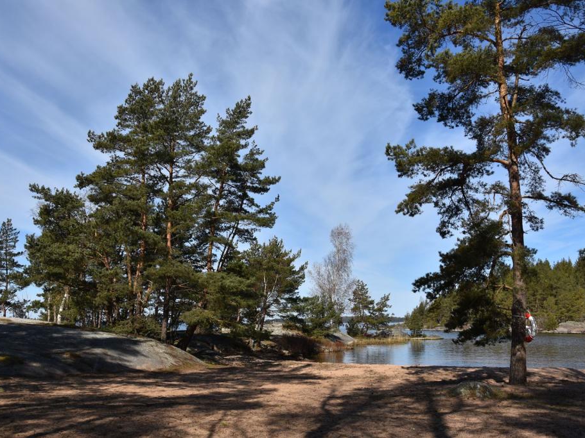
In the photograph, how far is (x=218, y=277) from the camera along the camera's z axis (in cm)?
1827

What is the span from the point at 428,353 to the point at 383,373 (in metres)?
24.1

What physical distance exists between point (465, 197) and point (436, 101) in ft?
11.0

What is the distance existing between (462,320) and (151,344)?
489 inches

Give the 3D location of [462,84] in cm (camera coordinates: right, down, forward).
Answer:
(545, -435, 1238)

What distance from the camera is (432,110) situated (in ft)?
42.2

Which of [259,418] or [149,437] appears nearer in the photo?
[149,437]

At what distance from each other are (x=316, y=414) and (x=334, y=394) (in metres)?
3.05

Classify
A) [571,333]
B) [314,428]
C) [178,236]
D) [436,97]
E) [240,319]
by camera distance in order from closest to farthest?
[314,428]
[436,97]
[178,236]
[240,319]
[571,333]

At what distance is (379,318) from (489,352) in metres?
26.2

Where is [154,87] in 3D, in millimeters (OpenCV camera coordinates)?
(-8137, -7736, 22012)

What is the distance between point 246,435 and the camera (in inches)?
233

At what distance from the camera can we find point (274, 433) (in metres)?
6.10

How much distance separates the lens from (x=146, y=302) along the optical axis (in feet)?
63.1

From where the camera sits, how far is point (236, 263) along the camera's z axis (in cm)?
2107

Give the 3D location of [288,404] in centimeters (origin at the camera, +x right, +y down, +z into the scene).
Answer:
(-11, 428, 869)

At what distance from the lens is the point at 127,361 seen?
13972mm

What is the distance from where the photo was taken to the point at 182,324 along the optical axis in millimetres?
22911

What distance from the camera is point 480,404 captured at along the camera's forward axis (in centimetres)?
870

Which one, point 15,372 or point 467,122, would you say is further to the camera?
point 467,122

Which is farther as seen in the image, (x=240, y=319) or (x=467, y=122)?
(x=240, y=319)

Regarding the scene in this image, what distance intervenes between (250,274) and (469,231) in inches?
604

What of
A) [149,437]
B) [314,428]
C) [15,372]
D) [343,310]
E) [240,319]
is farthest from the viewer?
[343,310]
